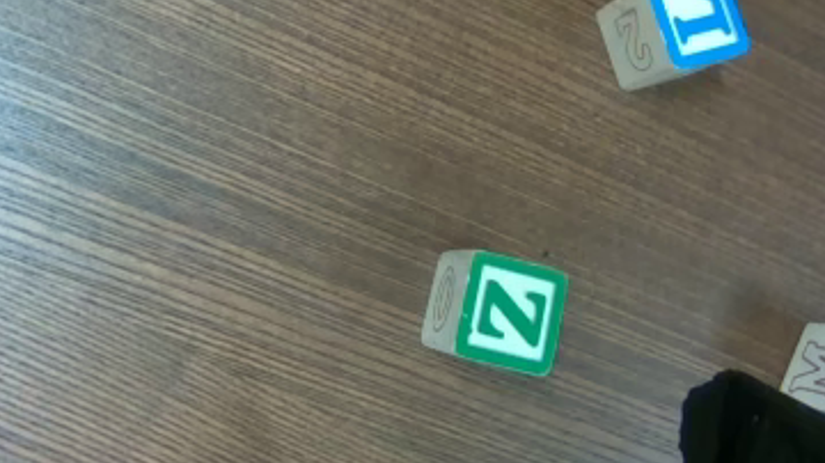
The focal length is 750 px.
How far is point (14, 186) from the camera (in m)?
0.220
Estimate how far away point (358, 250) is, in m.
0.236
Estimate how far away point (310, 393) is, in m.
0.226
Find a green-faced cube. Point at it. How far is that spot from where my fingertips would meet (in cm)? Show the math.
Where the fingertips would meet: at (339, 412), depth ≈ 9.5 cm
Green-faced cube: at (493, 310), depth ≈ 20.8 cm
Ahead = object depth - fingertip depth = 20.8 - 9.5 = 11.3 cm
Right of the fingertips ≈ 4.2 cm
Down from the fingertips ≈ 1.1 cm
Distance = √(ahead² + right² + down²) = √(11.3² + 4.2² + 1.1²) = 12.1 cm
